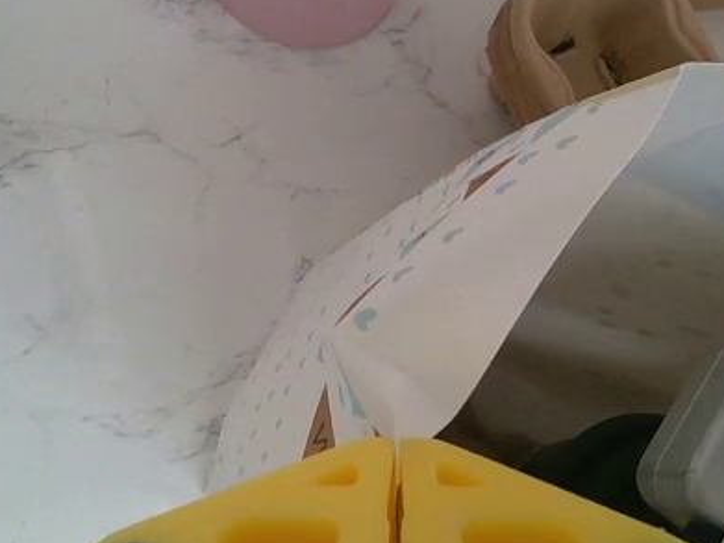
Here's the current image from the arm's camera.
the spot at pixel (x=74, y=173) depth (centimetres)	32.8
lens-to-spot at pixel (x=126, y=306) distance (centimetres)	32.6
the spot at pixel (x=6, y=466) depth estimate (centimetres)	30.4
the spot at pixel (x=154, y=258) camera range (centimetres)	33.2
